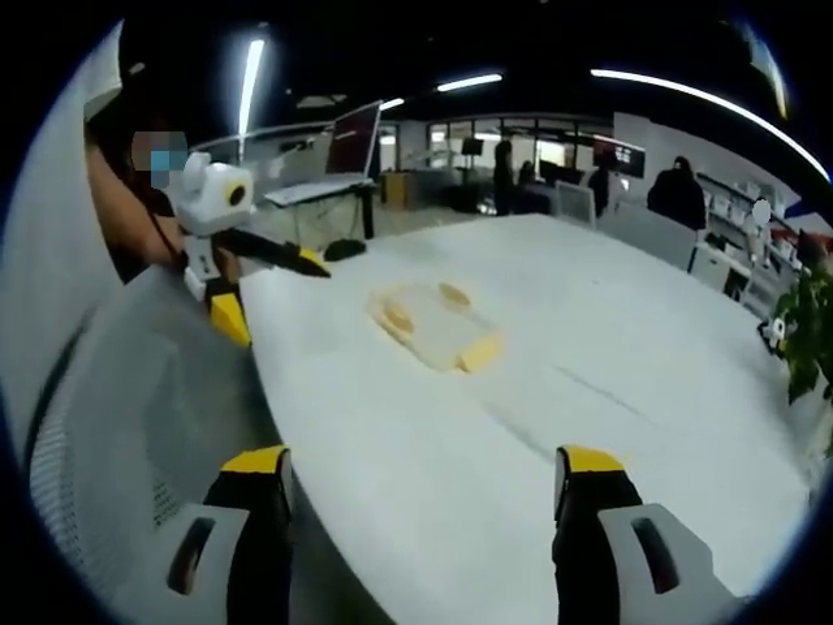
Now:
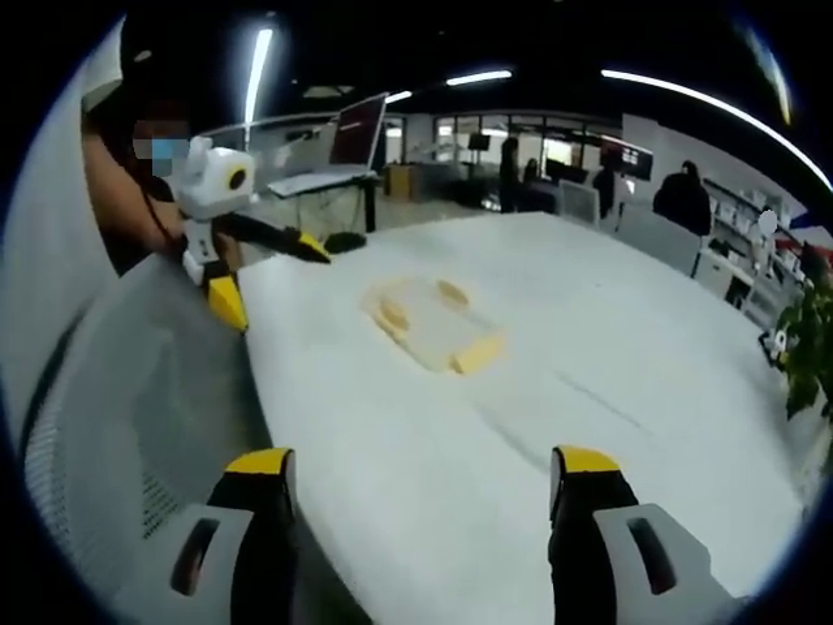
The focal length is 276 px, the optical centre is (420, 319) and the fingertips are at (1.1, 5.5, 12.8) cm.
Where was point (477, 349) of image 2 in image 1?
[478, 348]
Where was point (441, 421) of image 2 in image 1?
[449, 418]
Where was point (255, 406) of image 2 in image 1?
[265, 417]
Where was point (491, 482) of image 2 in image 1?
[499, 475]
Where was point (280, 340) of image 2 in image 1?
[283, 350]
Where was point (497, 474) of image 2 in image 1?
[505, 467]
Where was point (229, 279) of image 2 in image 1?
[231, 295]
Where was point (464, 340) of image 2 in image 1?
[466, 340]
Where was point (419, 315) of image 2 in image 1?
[423, 317]
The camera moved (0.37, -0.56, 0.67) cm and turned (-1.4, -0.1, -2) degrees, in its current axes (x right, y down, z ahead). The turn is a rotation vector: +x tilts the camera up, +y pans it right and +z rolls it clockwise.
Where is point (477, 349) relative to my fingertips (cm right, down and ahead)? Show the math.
Match in image 1: (478, 348)
Lens distortion: small
Corrected for the turn = (478, 348) rotated by (1.4, 0.1, 2) degrees = (477, 343)
Shift in y = 343 - 349 = -6 px, too small to triangulate
Depth ≈ 30.5 cm
Right of the camera = (x - centre x) * depth / focal length = (477 - 420) * 30.5 / 276 = 6.3 cm
Down from the camera = (y - centre y) * depth / focal length = (349 - 319) * 30.5 / 276 = 3.3 cm
From the fingertips = (right, down, depth) - fingertips = (6.3, 3.3, 30.5) - (1.1, 5.5, 12.8) = (5.2, -2.2, 17.7) cm
Between the fingers? no
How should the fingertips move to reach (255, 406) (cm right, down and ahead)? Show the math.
Match in image 1: (265, 417)
Lens distortion: too large to triangulate
Depth ≈ 23.5 cm
Right of the camera ≈ -16.7 cm
Down from the camera ≈ 8.9 cm
From the fingertips = (right, down, depth) - fingertips = (-16.7, 8.9, 23.5) - (1.1, 5.5, 12.8) = (-17.8, 3.4, 10.7) cm
Between the fingers? no
